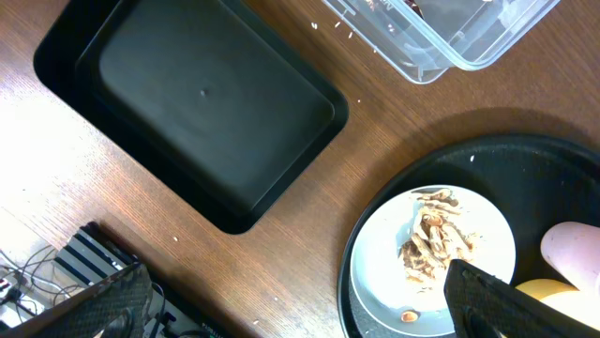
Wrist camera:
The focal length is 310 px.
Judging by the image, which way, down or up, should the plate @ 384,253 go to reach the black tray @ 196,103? up
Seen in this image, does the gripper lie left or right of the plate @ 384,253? left
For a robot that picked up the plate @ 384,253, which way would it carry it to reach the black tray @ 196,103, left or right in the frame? left
